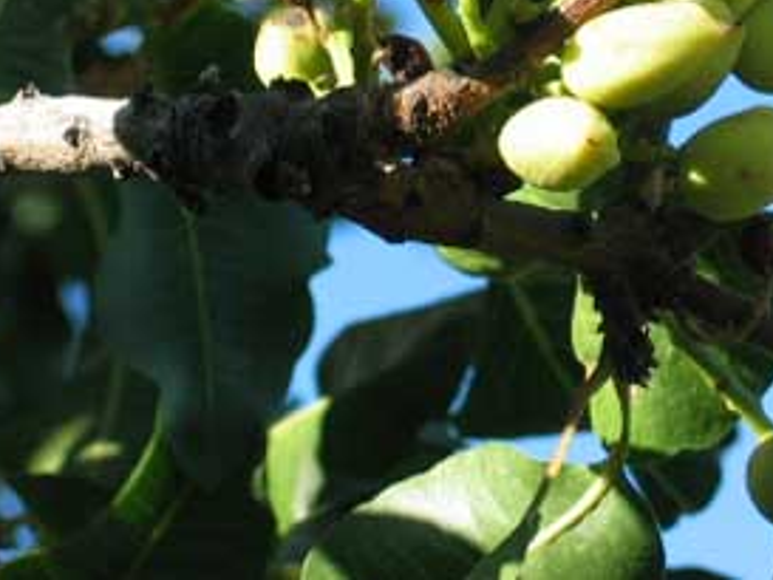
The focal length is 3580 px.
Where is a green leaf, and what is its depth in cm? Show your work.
Pixel: (210, 315)
Opposite edges: (210, 202), (222, 479)
Apparent size = √((222 - 210)² + (479 - 202)²) = 277 px
Physical size ≈ 4.7 cm
Depth = focal length × physical size / apparent size = 3580 × 4.7 / 277 = 60.7 cm
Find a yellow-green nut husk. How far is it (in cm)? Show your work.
Pixel: (646, 49)
Opposite edges: (562, 80), (731, 18)
Apparent size = √((731 - 562)² + (80 - 18)²) = 180 px
Physical size ≈ 2.4 cm
Depth = focal length × physical size / apparent size = 3580 × 2.4 / 180 = 47.7 cm
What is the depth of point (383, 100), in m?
0.477
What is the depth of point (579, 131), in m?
0.466
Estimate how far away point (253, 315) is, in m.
0.610
